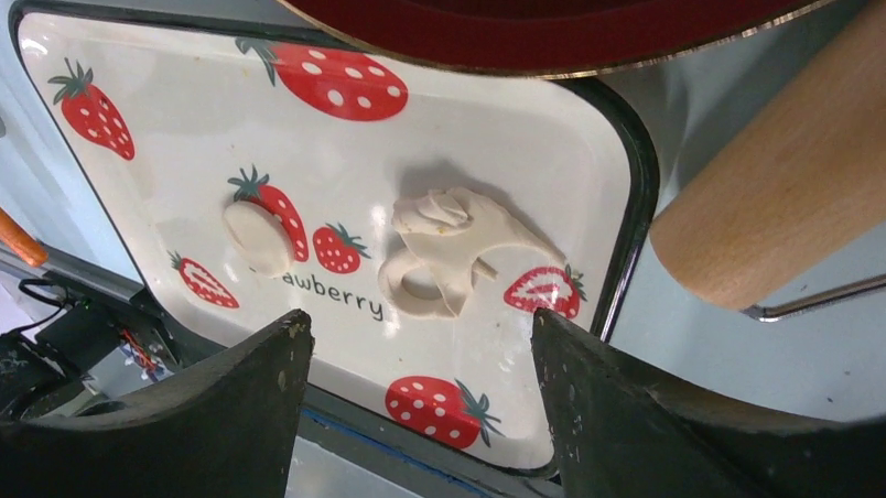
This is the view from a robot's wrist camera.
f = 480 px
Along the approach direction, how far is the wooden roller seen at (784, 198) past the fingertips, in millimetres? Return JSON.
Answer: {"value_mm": 8}
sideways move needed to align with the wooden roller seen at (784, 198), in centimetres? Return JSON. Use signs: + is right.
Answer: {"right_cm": 9.4}
